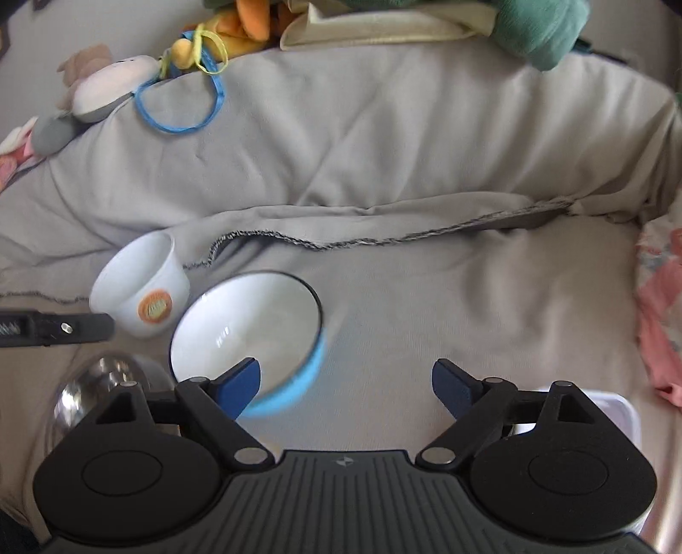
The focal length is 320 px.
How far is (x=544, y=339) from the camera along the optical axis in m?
0.261

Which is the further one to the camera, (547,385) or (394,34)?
(394,34)

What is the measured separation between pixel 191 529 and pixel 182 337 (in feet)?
0.829

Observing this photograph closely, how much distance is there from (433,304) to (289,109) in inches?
12.48

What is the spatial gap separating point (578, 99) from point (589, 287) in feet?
0.938

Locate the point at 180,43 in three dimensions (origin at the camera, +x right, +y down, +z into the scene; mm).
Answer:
(-240, -356, 308)

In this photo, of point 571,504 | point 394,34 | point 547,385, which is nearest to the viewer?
point 571,504

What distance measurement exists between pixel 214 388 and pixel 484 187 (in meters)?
0.462

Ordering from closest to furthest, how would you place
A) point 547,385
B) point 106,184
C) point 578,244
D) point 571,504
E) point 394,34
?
point 571,504 < point 547,385 < point 394,34 < point 578,244 < point 106,184

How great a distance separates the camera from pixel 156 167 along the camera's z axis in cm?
43.9

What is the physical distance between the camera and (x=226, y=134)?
406 millimetres

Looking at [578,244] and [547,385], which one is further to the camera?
[578,244]

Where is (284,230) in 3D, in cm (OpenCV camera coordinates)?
(-8.1, -7.7, 40.9)

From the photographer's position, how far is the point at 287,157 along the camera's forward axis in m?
0.421

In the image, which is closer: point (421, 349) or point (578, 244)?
point (421, 349)

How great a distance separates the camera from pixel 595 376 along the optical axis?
223 mm

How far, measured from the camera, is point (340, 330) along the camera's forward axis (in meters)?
0.314

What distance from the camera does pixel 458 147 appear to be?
39.9 cm

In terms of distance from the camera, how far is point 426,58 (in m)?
0.327

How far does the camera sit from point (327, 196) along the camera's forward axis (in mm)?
464

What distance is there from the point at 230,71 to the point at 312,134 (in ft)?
0.521

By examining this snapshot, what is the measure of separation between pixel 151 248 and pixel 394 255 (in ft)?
1.086

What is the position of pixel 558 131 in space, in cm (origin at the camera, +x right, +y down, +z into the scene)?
(31.5, -23.3, 34.9)
